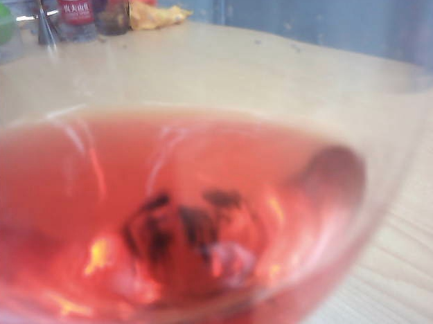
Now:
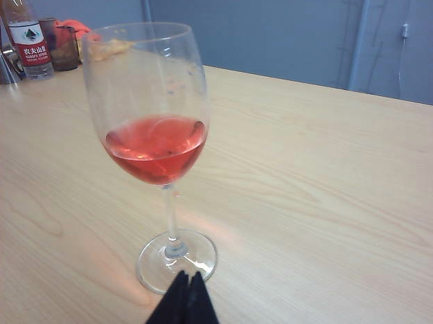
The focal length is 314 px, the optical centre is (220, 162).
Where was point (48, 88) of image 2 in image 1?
[87, 53]
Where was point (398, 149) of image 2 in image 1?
out of view
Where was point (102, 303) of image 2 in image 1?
out of view
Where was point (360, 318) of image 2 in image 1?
out of view
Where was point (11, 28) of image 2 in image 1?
out of view
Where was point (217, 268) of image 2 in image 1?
out of view
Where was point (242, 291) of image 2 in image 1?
out of view
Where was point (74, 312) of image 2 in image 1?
out of view
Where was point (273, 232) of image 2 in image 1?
out of view
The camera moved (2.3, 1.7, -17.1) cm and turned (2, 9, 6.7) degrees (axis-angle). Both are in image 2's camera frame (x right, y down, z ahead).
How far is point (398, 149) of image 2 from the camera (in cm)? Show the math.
Same point in image 1: out of view, so can't triangulate
Depth by eye: about 46.3 cm
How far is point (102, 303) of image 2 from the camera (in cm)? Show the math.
Same point in image 1: out of view, so can't triangulate
Depth by eye: about 27.0 cm
